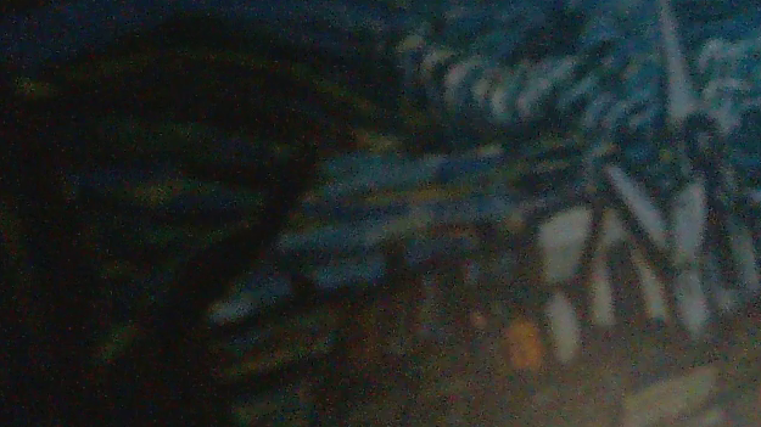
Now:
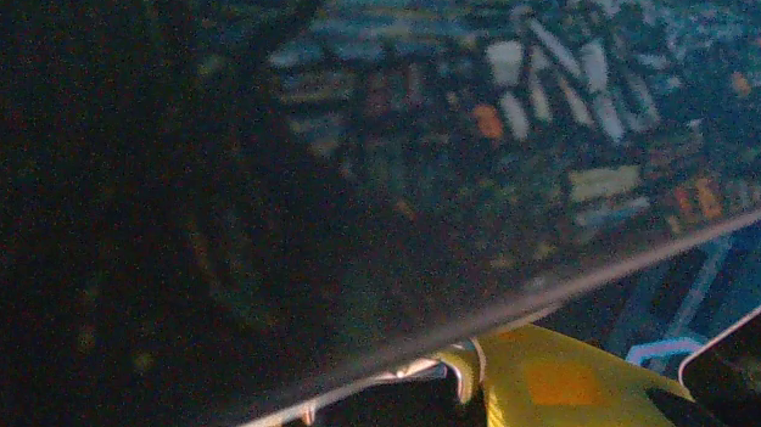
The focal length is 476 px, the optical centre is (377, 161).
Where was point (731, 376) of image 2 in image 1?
out of view
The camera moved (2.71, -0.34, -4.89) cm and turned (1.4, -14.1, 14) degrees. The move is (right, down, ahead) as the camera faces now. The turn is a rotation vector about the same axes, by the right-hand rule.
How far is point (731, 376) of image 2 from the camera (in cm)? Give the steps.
In image 1: out of view, so can't triangulate
Depth: about 13.6 cm
